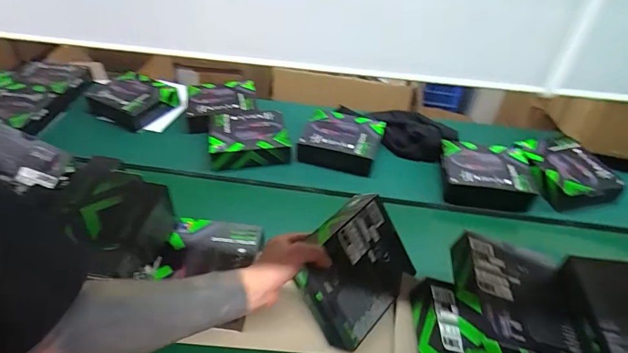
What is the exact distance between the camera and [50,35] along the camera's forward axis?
12.9 centimetres

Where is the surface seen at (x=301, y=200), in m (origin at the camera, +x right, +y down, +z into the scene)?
(-0.028, 0.055, 0.874)

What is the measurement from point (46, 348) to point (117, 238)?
22.8 centimetres

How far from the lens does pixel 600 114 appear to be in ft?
2.98

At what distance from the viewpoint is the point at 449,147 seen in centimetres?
89.4

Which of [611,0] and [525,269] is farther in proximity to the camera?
[525,269]

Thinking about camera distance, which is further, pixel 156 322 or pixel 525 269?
pixel 525 269

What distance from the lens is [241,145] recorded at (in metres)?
0.87

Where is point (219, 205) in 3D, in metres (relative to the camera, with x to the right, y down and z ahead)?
(-0.223, 0.070, 0.919)

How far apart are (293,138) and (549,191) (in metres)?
0.56

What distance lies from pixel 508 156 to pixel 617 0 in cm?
86.3

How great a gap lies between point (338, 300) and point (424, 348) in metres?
0.14

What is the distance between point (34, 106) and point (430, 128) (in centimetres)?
98.3

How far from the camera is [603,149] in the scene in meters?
0.93

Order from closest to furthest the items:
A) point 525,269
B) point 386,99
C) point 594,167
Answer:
point 525,269 < point 594,167 < point 386,99

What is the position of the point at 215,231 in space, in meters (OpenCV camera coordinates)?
(-0.180, 0.100, 0.708)

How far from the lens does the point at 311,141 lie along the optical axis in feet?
2.94

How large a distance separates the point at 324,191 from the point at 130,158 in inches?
17.93

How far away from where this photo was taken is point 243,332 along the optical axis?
2.048 feet

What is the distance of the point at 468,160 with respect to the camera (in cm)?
85.4

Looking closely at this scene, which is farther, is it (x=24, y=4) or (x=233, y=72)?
(x=233, y=72)

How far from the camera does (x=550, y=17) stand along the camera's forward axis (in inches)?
4.13

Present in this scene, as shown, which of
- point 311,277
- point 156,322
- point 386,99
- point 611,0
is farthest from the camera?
point 386,99
